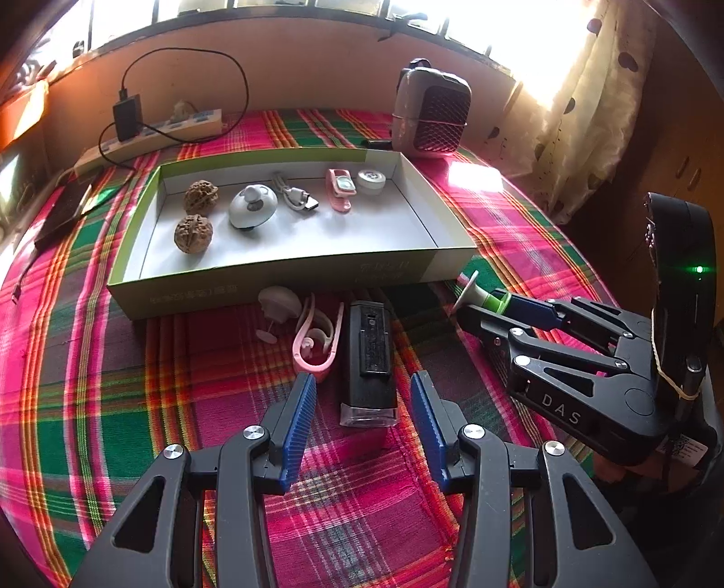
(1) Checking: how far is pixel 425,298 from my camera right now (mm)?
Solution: Roughly 192 mm.
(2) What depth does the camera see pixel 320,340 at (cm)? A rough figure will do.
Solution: Roughly 15 cm.
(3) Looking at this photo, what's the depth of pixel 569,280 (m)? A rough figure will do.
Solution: Roughly 0.26 m.
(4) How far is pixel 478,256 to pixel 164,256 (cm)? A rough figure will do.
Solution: Roughly 26 cm.
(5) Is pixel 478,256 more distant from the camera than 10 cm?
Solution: Yes.
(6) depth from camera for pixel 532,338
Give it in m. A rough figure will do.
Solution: Roughly 0.12 m.
